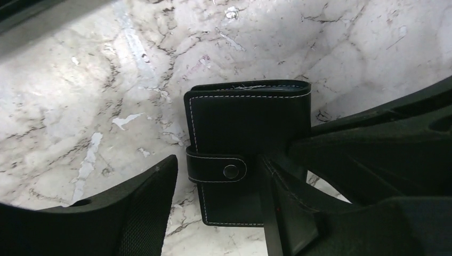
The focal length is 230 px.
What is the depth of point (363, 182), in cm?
11.9
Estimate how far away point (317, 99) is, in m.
0.17
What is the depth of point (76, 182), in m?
0.16
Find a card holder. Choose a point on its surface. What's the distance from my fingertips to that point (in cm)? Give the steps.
Where the fingertips would meet: pixel (216, 159), depth: about 14.9 cm
Card holder: pixel (248, 116), depth: about 13.8 cm
Ahead = object depth - fingertip depth = 13.8 - 14.9 = -1.1 cm
Right of the fingertips: about 1.9 cm
Down from the fingertips: about -2.7 cm
Total distance = sqrt(ahead^2 + right^2 + down^2) = sqrt((-1.1)^2 + 1.9^2 + (-2.7)^2) = 3.5 cm
